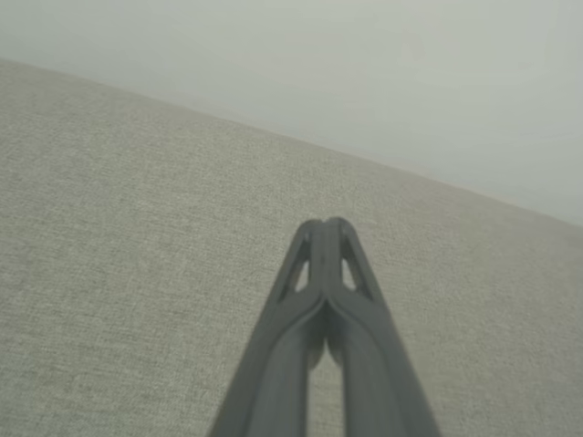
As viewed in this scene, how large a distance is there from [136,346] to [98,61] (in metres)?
0.490

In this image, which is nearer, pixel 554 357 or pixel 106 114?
pixel 554 357

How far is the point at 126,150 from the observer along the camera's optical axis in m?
0.348

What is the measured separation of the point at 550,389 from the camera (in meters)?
0.264

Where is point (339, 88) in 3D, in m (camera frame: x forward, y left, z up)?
(0.601, -0.067, 0.178)

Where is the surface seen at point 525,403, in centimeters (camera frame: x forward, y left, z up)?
(25.1, -13.7, -10.9)

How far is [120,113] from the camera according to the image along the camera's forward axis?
1.331ft

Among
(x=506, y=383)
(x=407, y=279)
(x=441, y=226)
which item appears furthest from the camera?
(x=441, y=226)

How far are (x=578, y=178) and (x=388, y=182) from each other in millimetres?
429

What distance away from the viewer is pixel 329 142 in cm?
64.6

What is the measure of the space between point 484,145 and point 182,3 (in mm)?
457

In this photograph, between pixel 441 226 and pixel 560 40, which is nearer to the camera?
pixel 441 226

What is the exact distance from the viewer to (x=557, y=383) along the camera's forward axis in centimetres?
26.9

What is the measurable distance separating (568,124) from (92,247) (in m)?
0.651

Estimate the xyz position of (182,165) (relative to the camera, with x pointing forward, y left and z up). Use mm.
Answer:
(352, 82, 41)

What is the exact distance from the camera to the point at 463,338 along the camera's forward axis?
27.8 centimetres

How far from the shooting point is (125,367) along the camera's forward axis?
21.0cm

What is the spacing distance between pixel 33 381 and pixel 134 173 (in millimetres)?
163

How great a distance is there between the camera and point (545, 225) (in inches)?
18.22

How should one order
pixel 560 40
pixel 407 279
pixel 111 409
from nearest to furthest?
pixel 111 409 → pixel 407 279 → pixel 560 40

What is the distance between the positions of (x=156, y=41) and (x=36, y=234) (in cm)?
39.9

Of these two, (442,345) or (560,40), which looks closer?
(442,345)

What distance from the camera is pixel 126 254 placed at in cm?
26.0
